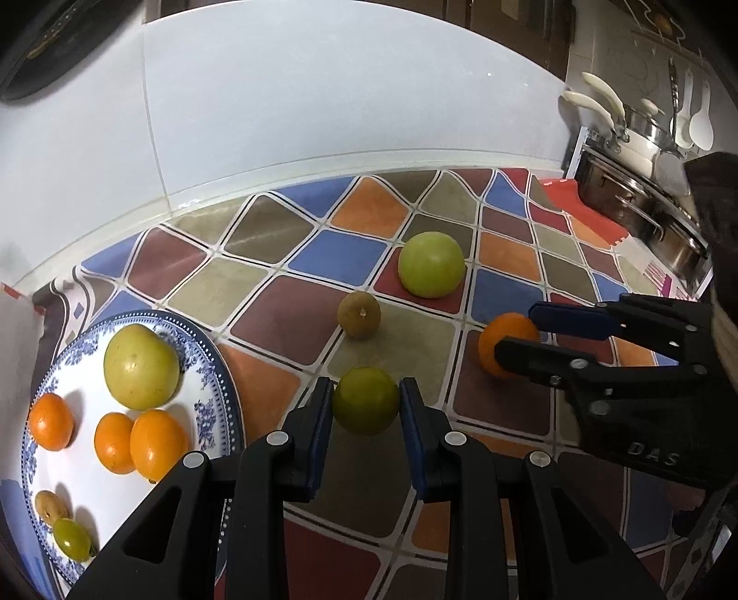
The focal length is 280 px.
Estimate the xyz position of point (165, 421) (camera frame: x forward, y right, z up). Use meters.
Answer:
(0.106, -0.098, -0.053)

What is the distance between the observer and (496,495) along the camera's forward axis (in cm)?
5.4

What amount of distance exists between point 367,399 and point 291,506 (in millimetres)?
69

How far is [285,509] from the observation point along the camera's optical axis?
0.356ft

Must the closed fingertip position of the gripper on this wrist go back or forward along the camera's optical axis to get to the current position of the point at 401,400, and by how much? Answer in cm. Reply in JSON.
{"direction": "back", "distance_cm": 1.9}

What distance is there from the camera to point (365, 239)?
0.265 metres

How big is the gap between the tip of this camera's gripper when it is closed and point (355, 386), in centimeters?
2.1

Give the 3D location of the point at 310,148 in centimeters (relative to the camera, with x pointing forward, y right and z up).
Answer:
(25.6, -5.8, 17.2)

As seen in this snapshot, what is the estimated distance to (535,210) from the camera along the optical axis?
0.360 meters

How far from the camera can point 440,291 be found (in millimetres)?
200

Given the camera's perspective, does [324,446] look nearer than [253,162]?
Yes

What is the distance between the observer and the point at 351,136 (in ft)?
0.873

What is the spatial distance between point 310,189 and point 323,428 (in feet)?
0.770

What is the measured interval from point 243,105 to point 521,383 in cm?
32.1

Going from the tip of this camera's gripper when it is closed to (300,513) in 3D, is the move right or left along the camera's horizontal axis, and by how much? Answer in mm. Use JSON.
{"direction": "left", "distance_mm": 31}

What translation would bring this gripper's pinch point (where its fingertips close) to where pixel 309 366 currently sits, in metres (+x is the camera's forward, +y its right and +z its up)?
(0.036, -0.034, 0.003)

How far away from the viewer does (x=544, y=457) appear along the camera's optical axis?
0.064 m

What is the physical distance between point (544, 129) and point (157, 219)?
2.041 ft

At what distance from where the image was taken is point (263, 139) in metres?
0.225

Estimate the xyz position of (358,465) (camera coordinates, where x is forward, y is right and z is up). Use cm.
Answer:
(12.8, -0.4, -7.6)

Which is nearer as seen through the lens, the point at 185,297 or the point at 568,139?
the point at 185,297

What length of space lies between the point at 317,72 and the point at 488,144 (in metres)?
0.283

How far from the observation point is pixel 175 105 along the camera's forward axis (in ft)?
0.509

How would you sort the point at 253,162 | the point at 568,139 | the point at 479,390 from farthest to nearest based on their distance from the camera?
the point at 568,139
the point at 253,162
the point at 479,390

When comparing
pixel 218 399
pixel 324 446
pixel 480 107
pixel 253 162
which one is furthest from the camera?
pixel 480 107

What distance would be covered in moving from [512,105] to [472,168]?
0.151 m

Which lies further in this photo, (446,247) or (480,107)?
(480,107)
